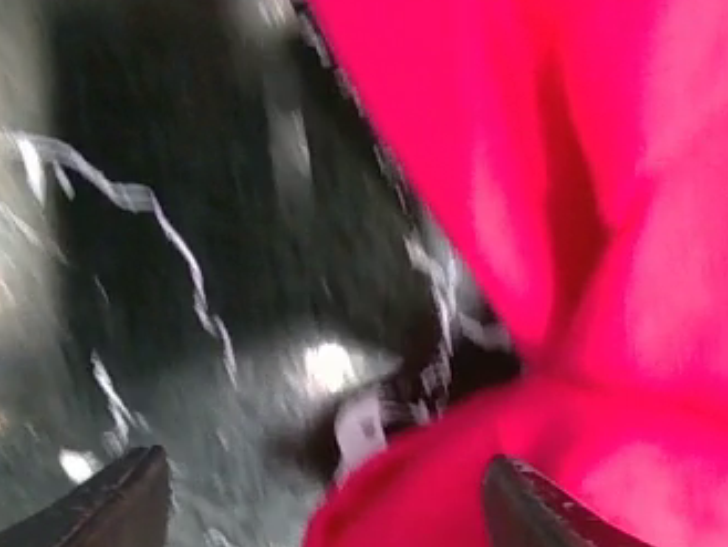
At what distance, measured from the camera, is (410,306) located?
0.163 meters

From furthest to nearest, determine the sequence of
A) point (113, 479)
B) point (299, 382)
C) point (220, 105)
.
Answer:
point (299, 382)
point (220, 105)
point (113, 479)

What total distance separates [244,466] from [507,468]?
0.057 metres

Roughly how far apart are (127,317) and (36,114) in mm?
37

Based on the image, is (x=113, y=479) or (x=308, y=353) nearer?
(x=113, y=479)

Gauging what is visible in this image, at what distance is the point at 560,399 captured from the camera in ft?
0.491

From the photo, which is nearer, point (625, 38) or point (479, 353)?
point (625, 38)

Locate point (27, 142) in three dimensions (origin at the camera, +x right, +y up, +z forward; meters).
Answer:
(-0.054, 0.021, 0.138)

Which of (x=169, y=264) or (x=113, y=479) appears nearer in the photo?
(x=113, y=479)

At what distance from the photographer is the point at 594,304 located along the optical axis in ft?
0.476

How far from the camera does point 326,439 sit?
6.68 inches

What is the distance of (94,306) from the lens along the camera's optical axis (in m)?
0.150

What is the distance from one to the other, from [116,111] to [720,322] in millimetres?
104

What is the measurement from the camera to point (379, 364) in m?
0.166

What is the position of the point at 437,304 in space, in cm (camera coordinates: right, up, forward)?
(1.4, -0.6, 16.4)

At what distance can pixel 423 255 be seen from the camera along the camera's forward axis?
159 millimetres

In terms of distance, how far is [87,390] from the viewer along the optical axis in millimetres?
155

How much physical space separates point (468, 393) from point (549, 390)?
2.4 cm

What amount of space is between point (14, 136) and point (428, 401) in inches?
3.52

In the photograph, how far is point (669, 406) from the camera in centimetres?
14.5

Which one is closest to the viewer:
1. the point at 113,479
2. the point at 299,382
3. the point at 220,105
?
the point at 113,479

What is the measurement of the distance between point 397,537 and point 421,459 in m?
0.015

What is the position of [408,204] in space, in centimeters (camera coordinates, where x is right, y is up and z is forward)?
(0.8, 1.2, 15.5)
